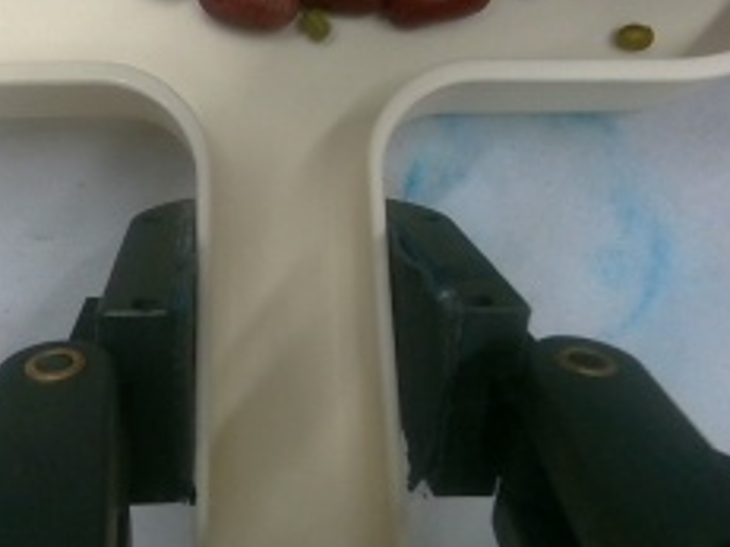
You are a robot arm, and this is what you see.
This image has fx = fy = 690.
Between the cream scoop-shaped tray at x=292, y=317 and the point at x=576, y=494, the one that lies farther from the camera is the cream scoop-shaped tray at x=292, y=317.
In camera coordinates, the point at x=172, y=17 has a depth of 0.107 m.
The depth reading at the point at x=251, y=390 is 0.095 m.
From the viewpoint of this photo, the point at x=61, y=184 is 0.112 m away.
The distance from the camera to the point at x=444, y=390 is 0.075 m.
